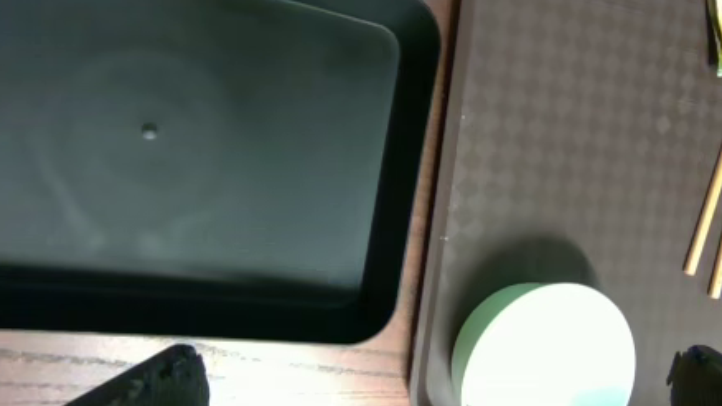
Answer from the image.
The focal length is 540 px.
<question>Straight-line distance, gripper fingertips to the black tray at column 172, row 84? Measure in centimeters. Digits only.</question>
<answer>23.9</answer>
